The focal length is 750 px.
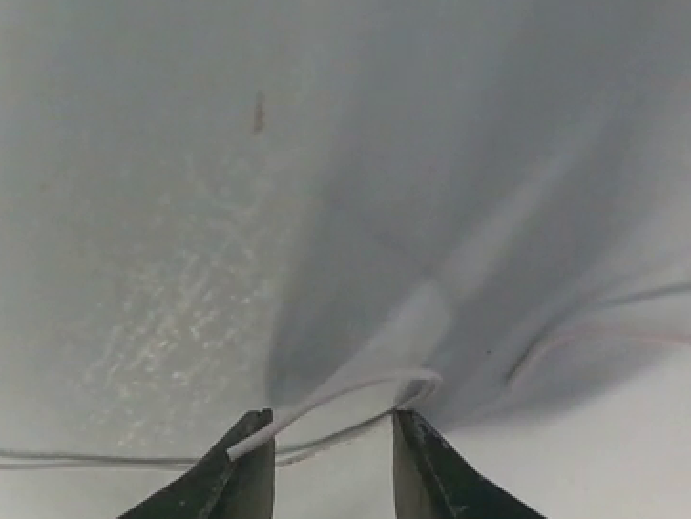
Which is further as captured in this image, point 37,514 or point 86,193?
point 37,514

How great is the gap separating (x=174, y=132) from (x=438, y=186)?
0.044 m

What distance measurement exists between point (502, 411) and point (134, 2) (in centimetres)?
10.8

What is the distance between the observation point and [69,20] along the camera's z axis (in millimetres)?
115

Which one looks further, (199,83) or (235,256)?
(235,256)

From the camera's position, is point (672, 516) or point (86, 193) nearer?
point (86, 193)

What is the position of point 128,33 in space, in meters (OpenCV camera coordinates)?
(-0.033, -0.034, 0.115)

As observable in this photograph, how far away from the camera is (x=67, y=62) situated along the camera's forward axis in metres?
0.120

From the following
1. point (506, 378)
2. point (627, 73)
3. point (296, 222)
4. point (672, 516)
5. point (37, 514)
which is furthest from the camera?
point (37, 514)

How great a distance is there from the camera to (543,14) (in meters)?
0.105

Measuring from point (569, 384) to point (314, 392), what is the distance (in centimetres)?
5.5

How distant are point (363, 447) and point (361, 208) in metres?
0.067

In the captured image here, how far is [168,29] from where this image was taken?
114mm

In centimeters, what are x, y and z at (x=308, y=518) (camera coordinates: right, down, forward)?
(-1.0, 6.9, 19.5)

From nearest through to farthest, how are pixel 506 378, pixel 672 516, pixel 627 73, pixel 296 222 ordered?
pixel 627 73
pixel 296 222
pixel 506 378
pixel 672 516

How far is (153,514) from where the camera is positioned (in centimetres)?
8.9

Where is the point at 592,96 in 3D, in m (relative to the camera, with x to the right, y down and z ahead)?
(0.036, -0.024, 0.112)

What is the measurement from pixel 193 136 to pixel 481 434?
9.3 cm

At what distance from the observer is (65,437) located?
0.195 metres

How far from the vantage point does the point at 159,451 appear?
0.193 meters

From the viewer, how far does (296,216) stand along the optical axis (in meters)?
0.134

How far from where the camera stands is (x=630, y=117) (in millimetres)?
113
